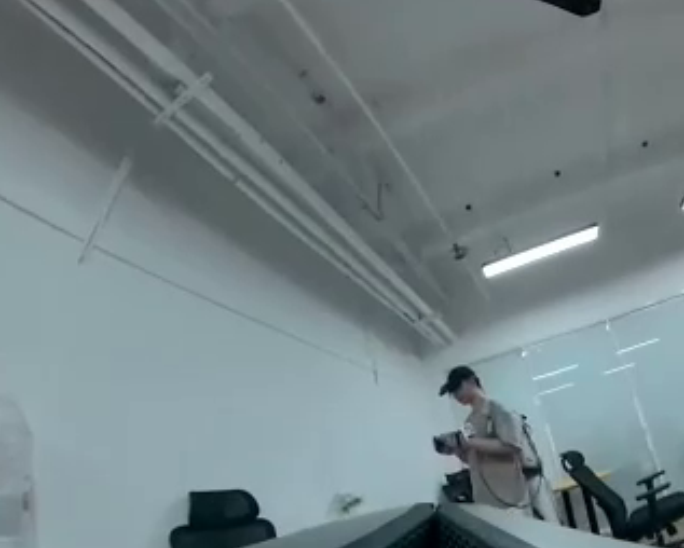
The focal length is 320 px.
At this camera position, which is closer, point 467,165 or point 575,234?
point 575,234

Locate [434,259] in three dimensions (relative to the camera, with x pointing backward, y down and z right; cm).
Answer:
(-406.4, -20.2, 115.8)

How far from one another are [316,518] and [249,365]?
1000 mm

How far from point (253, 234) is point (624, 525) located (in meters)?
3.353

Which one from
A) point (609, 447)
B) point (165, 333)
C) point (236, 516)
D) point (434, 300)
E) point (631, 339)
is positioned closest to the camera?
point (236, 516)

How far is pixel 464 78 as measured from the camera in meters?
2.435

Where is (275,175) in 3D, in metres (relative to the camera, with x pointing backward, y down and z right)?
(-2.011, -0.583, -0.403)

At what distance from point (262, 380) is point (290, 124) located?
1.906 metres

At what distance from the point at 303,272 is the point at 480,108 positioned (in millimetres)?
2078

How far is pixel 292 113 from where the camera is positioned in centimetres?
217.2

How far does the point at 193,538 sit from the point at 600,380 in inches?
154.22

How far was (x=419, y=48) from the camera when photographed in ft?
7.479

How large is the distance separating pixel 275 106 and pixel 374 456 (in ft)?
8.703

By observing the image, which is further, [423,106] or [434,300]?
[434,300]

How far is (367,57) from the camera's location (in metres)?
2.354

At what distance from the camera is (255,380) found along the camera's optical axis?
186.2 centimetres

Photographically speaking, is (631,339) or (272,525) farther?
(631,339)

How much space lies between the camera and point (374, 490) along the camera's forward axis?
217.5 cm

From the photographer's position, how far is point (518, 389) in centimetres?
331.3

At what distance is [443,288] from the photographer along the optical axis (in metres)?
4.509

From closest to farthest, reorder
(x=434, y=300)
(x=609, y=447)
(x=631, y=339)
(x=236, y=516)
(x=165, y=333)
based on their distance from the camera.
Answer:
(x=236, y=516)
(x=165, y=333)
(x=609, y=447)
(x=631, y=339)
(x=434, y=300)

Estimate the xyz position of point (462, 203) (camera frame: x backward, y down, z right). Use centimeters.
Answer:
(-350.8, -82.2, 130.6)

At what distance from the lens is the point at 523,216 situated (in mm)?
3327
